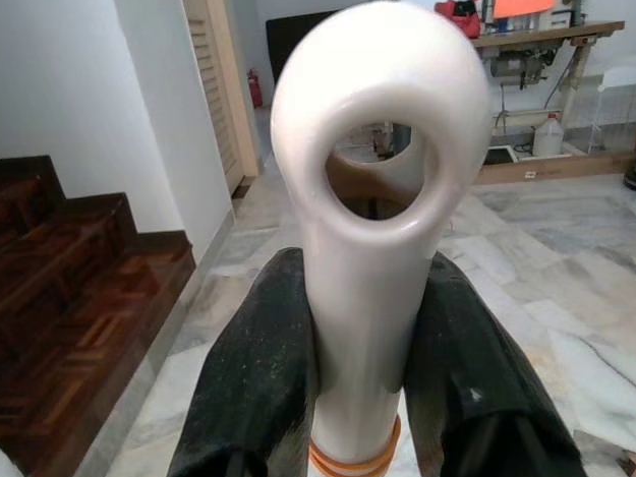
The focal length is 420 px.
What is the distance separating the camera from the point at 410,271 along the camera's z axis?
0.205 feet

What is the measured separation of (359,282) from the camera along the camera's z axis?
0.062m

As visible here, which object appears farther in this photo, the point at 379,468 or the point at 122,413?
the point at 122,413

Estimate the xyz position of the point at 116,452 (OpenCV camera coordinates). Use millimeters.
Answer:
(-448, 476, 925)

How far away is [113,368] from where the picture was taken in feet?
3.095

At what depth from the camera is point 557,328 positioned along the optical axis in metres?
1.076

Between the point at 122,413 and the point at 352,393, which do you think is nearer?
the point at 352,393

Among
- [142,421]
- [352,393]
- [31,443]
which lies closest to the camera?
[352,393]

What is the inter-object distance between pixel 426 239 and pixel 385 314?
14 millimetres

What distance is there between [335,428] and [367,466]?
0.057 ft

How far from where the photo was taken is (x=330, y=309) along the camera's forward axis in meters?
0.067

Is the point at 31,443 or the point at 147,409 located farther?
the point at 147,409

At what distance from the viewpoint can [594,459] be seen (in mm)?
804

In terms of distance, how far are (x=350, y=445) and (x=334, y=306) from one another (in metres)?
0.045

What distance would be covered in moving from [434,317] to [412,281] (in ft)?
0.037

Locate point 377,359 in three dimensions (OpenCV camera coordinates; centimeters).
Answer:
(1.1, 2.2, 7.4)

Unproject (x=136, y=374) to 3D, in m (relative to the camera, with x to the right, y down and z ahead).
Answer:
(-0.447, 0.337, 1.027)

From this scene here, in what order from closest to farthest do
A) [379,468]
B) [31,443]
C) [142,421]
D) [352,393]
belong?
[352,393]
[379,468]
[31,443]
[142,421]

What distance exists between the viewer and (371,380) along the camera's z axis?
0.078 m

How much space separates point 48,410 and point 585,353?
120.6 centimetres

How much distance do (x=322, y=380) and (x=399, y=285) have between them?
0.027 meters

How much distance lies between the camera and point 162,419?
992mm

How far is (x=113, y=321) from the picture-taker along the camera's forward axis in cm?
106.9
